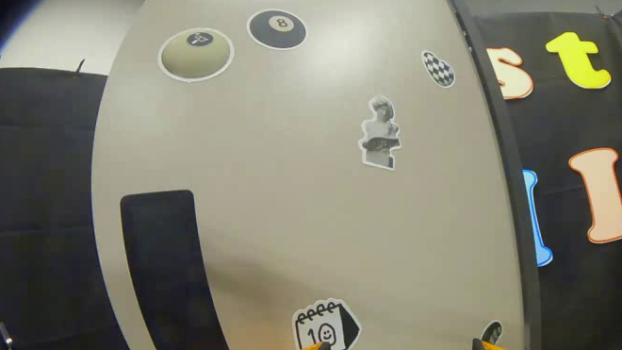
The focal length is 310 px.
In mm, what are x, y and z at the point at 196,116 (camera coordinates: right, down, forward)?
(-58, -34, 141)

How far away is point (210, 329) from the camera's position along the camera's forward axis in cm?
11.4

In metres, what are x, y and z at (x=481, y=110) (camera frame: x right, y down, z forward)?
(0.180, -0.088, 0.287)

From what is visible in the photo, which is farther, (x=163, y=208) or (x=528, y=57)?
(x=528, y=57)

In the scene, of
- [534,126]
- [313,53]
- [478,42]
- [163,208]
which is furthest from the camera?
[534,126]

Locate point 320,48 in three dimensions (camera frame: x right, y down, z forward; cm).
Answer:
(0.1, -9.9, 19.4)

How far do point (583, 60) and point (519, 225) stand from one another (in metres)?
0.95

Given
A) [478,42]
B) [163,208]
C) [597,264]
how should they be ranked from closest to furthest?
[163,208]
[478,42]
[597,264]

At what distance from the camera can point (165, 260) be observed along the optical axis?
115 mm

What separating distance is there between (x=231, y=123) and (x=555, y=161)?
0.85 metres

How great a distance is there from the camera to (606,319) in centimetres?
41.3

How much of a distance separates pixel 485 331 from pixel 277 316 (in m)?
0.21

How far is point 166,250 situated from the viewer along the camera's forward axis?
0.382 ft

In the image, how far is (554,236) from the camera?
0.57m

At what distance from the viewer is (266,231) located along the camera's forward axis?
0.473ft

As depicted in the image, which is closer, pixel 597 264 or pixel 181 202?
pixel 181 202

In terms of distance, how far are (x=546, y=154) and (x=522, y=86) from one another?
278 millimetres

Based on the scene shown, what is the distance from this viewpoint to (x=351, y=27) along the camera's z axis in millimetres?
215

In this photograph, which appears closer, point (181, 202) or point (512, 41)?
point (181, 202)

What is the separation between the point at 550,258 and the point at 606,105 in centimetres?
60.2

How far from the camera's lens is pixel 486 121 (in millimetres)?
288

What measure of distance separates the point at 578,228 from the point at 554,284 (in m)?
0.19

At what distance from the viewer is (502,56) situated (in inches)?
31.90
